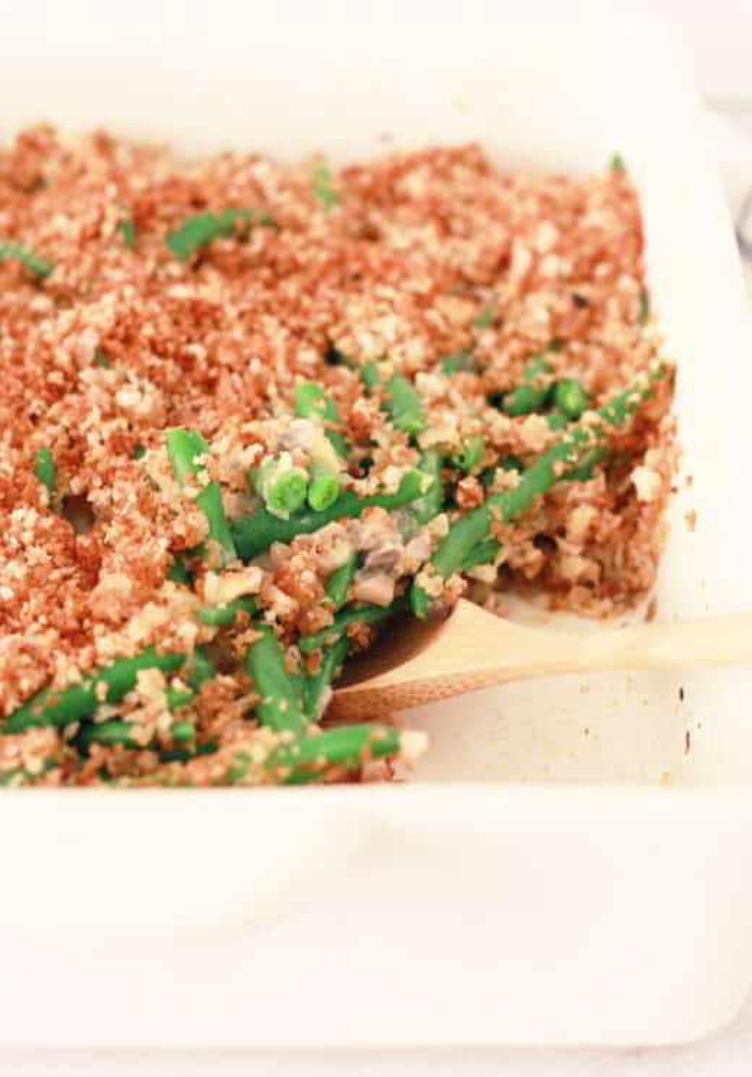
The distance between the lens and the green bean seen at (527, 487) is fifty-three centimetres.
